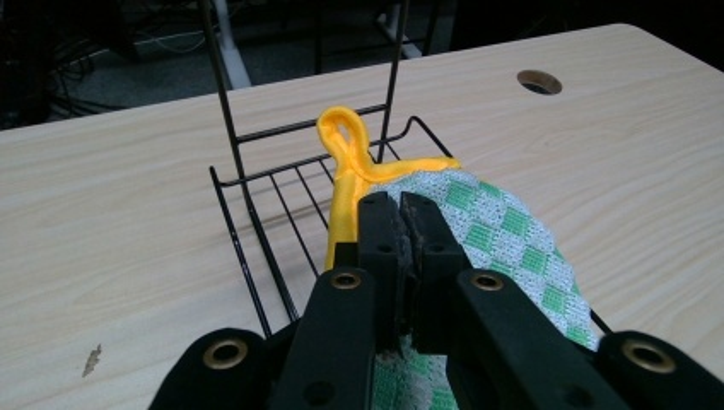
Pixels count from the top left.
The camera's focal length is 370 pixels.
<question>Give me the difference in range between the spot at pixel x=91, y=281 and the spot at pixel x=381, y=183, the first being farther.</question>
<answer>Depth difference is 8.4 cm.</answer>
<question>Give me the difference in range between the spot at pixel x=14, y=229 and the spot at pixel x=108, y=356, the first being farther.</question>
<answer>Depth difference is 4.4 cm.</answer>
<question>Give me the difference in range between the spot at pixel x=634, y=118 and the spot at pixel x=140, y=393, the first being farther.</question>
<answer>Depth difference is 19.0 cm.</answer>
